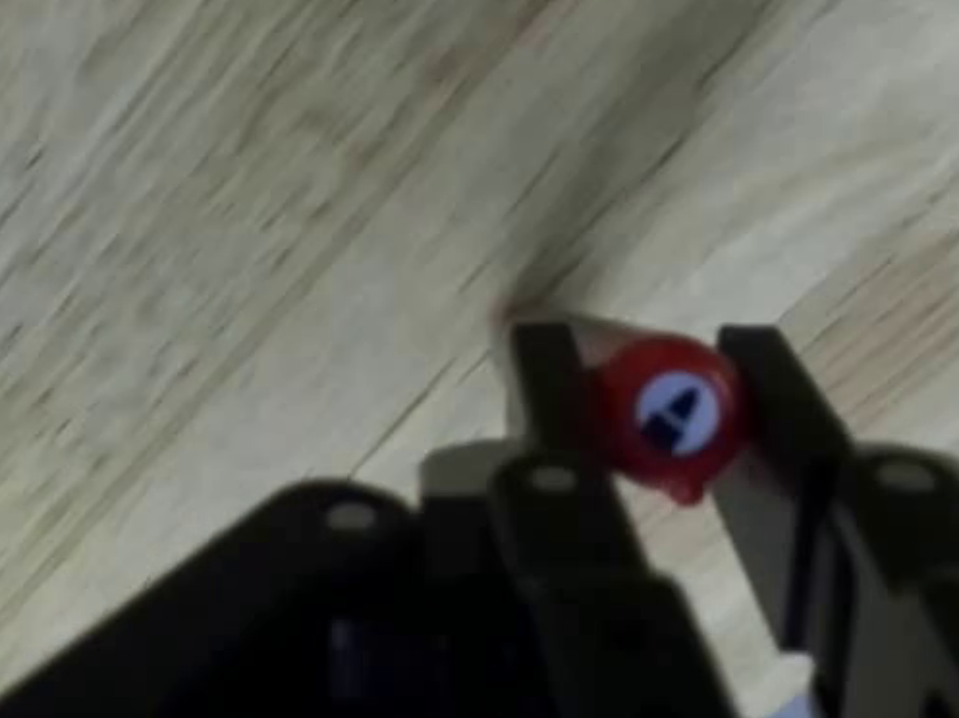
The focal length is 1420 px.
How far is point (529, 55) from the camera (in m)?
0.24
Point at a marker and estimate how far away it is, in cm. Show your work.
Pixel: (676, 414)
Opposite edges: (663, 335), (681, 502)
Span in pixels = √((681 − 663)² + (502 − 335)²) = 168 px
Real span ≈ 1.9 cm
Depth = focal length × real span / span in pixels = 1420 × 1.9 / 168 = 16.1 cm
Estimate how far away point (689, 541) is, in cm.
34.8
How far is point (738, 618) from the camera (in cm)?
37.5
